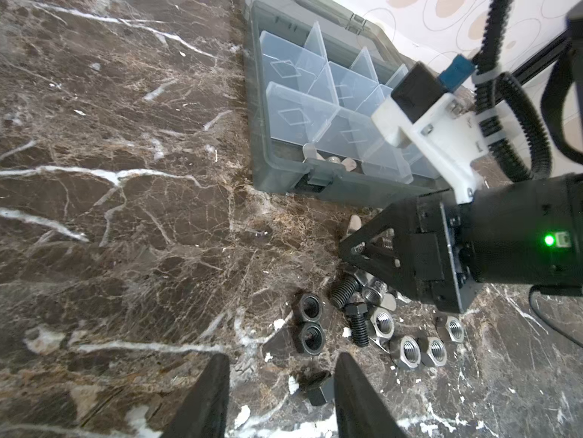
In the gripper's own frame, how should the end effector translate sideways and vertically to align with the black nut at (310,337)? Right: 0.9 inches; down: 2.9 inches
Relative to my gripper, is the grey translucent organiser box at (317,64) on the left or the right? Right
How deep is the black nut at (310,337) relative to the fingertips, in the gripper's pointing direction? Roughly 3.0 inches
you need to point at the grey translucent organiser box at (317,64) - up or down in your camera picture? Up
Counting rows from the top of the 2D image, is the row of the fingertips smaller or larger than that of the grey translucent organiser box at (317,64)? Larger
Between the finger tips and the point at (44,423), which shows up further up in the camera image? The finger tips
